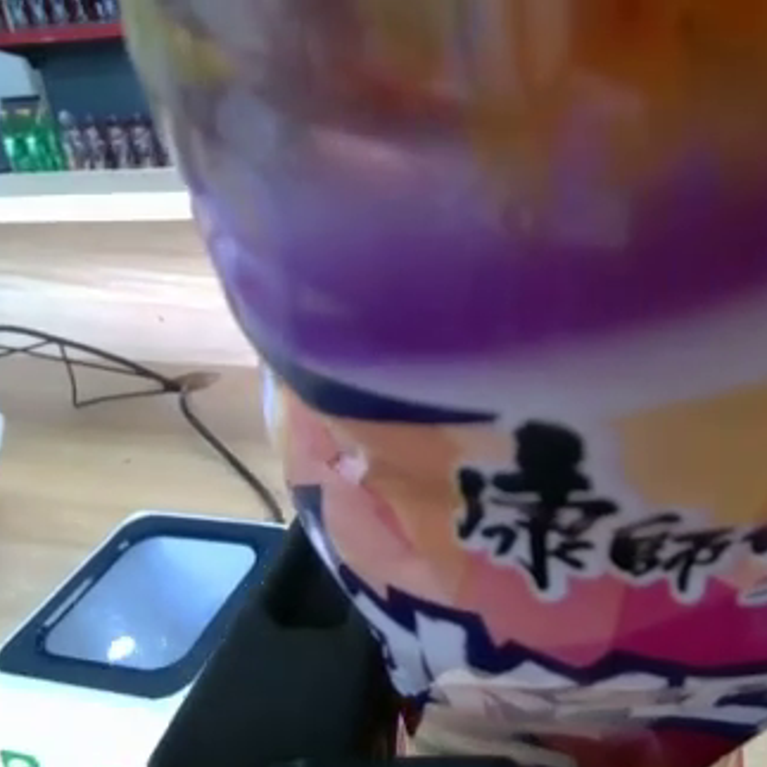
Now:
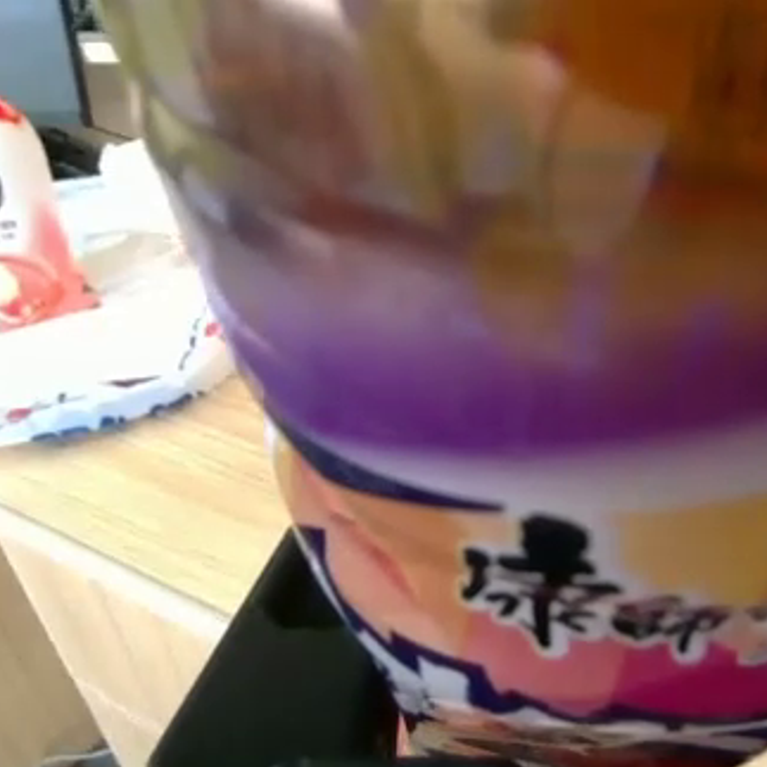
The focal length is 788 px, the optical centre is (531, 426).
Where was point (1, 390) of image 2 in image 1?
out of view
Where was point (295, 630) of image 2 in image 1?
on the gripper
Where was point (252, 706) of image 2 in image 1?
on the gripper
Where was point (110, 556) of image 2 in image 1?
out of view
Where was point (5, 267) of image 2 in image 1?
out of view
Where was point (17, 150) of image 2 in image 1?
out of view
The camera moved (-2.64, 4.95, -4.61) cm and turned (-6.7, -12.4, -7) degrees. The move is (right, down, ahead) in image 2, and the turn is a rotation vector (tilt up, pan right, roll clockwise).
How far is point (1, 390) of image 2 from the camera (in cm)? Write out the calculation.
Same point in image 1: out of view, so can't triangulate
Depth by eye ~ 42.9 cm
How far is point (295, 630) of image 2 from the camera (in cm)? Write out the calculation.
Same point in image 1: it moves with the camera, so can't triangulate
Depth by eye ~ 8.4 cm
